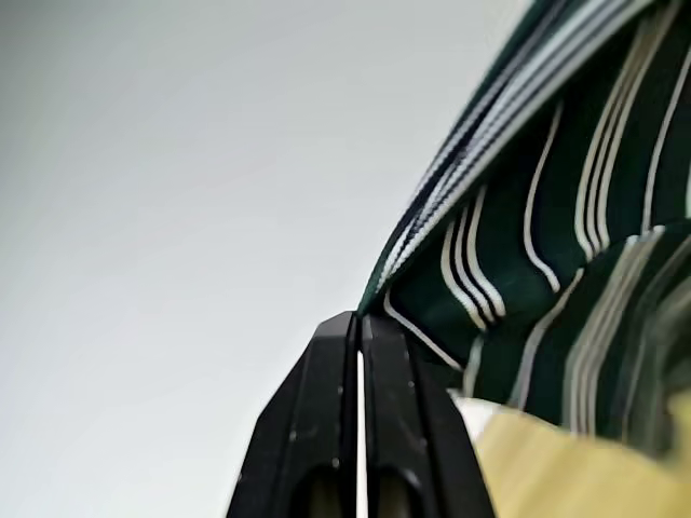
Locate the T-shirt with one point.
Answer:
(539, 205)

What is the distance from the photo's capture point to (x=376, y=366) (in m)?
0.069

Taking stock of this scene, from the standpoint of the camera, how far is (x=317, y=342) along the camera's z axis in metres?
0.076

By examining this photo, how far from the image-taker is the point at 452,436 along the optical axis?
5.8 cm

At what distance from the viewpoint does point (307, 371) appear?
68 mm

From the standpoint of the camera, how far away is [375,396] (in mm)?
62
